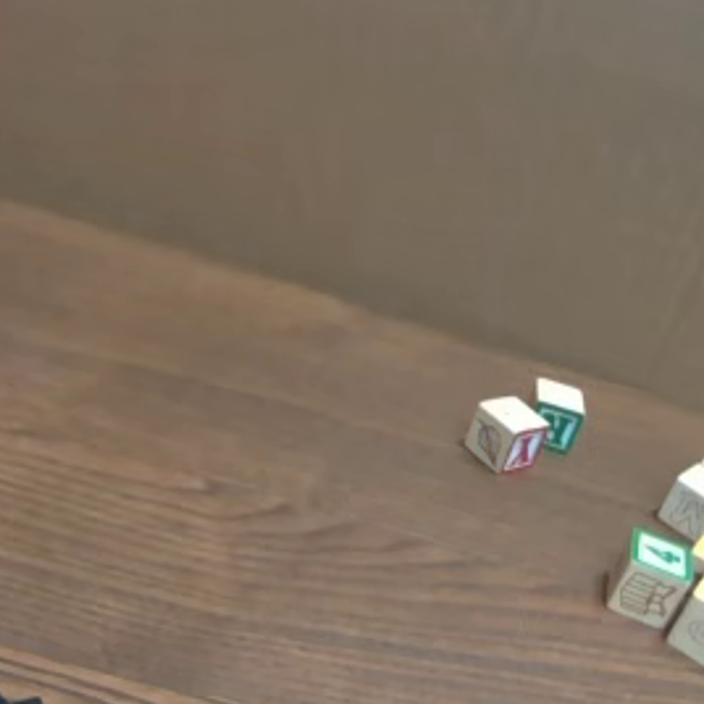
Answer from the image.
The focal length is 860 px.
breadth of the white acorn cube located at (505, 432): 4.1 cm.
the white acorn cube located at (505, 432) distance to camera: 46.6 cm.
